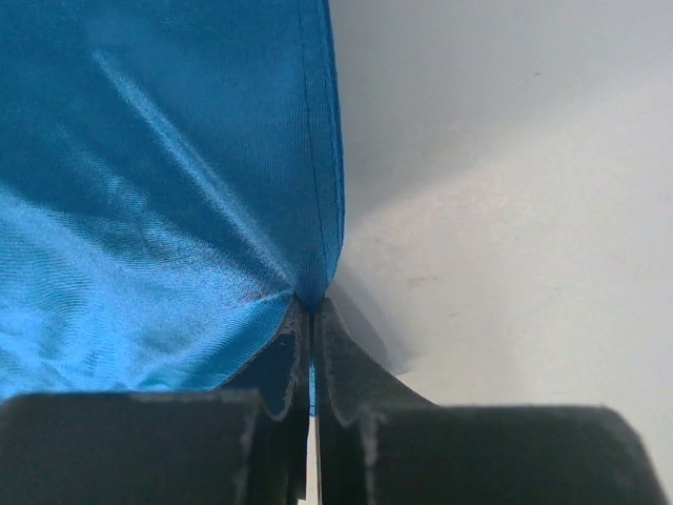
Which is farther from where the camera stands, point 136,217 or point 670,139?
point 136,217

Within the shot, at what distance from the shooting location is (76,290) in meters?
0.187

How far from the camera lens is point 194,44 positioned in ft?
0.417

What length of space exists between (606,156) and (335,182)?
0.267 ft

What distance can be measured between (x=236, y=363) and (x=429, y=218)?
4.00 inches

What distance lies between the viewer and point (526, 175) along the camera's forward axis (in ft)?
0.469

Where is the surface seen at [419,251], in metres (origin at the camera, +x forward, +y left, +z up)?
(0.163, -0.029, 0.000)

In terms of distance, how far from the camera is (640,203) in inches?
5.73

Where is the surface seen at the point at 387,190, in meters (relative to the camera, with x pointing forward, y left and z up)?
(0.150, -0.017, 0.020)

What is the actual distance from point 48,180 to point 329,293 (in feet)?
0.364

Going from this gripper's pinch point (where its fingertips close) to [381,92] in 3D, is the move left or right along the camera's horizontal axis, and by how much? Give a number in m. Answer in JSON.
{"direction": "right", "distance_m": 0.021}

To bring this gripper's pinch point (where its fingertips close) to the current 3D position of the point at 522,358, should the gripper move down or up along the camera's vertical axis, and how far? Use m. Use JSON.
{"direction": "down", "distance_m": 0.026}

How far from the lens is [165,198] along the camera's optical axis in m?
0.155

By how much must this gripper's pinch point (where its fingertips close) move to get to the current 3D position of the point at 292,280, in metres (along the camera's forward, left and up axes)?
(0.013, 0.008, 0.007)

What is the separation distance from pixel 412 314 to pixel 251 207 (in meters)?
0.075

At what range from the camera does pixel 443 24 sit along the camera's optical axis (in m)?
0.121

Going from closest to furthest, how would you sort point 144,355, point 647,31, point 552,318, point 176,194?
point 647,31 → point 176,194 → point 552,318 → point 144,355

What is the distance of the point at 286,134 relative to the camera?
0.139 meters

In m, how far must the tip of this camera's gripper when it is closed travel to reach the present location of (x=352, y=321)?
0.040

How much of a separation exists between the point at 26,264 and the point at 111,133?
3.16 inches

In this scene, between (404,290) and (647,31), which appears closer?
(647,31)

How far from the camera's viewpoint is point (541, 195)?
14.7 cm

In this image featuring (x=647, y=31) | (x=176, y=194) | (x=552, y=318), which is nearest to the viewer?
(x=647, y=31)

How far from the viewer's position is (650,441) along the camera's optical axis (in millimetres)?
210

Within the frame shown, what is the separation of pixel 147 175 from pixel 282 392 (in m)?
0.108

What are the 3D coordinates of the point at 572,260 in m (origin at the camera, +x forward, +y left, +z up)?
(0.159, -0.081, -0.003)

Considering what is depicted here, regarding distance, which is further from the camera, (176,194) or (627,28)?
(176,194)
